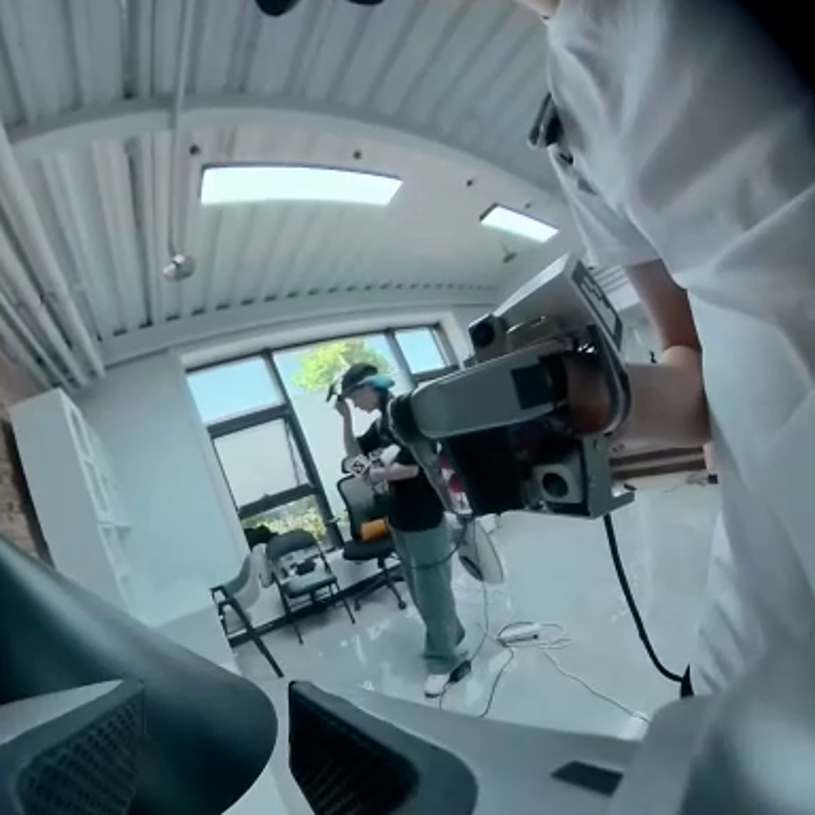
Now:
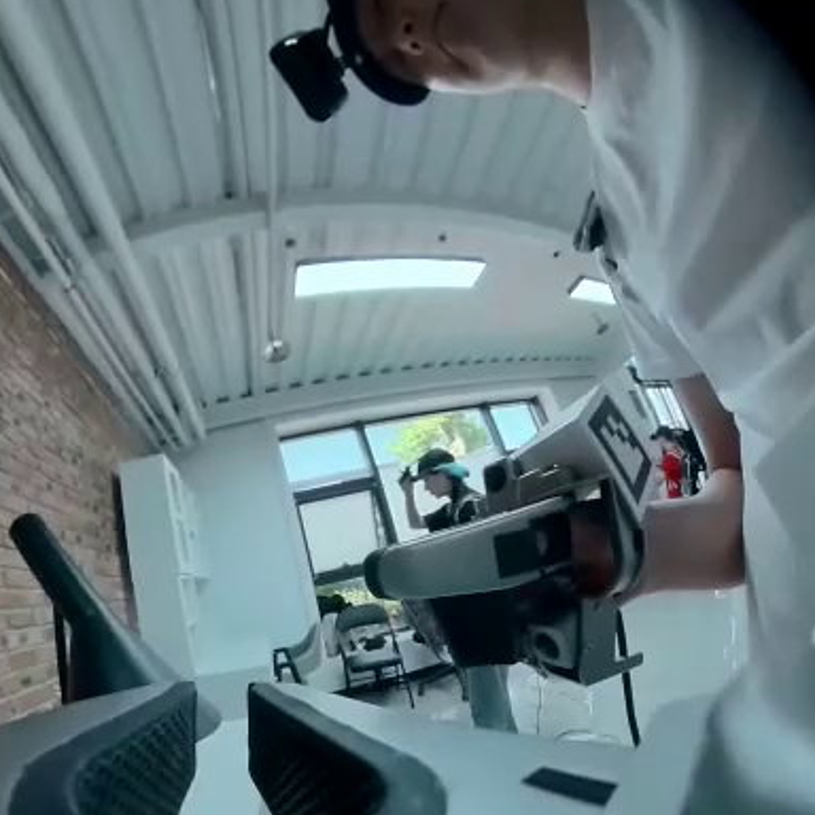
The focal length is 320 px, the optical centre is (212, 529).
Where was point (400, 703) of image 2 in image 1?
[341, 620]
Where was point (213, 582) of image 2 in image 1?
[134, 529]
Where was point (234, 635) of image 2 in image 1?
[166, 580]
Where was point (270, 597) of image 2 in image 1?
[196, 536]
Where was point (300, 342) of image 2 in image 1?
[204, 261]
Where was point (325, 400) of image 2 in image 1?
[232, 327]
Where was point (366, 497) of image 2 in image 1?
[279, 425]
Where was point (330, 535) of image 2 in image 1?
[248, 467]
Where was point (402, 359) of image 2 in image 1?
[309, 283]
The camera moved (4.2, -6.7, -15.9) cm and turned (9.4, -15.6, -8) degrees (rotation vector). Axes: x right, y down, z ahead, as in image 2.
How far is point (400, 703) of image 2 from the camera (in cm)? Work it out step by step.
Same point in image 1: (341, 620)
Lens distortion: too large to triangulate
Depth ≈ 203.3 cm
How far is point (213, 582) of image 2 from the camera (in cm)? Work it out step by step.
Same point in image 1: (134, 529)
Lens distortion: small
With the camera's turn undone = (134, 529) rotated by (-9.4, 15.6, 8) degrees = (219, 577)
Disparity in x = 219 − 213 = 6 px, too small to triangulate
Depth ≈ 280.0 cm
